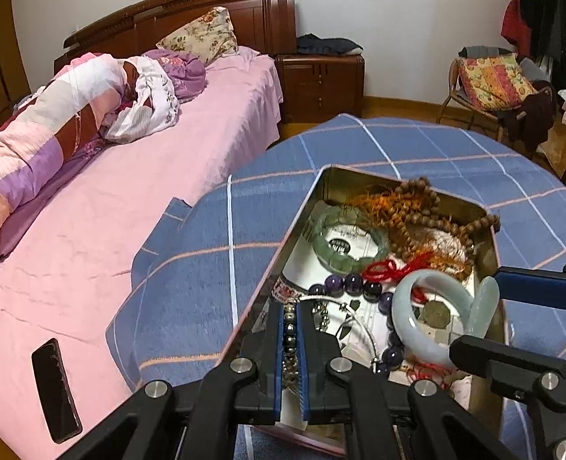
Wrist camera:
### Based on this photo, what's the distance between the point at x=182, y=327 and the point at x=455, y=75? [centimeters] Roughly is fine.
168cm

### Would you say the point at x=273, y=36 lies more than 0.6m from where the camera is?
yes

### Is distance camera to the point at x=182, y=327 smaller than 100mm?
no

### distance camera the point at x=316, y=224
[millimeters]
215mm

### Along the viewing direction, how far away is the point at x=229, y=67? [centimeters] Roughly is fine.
130cm

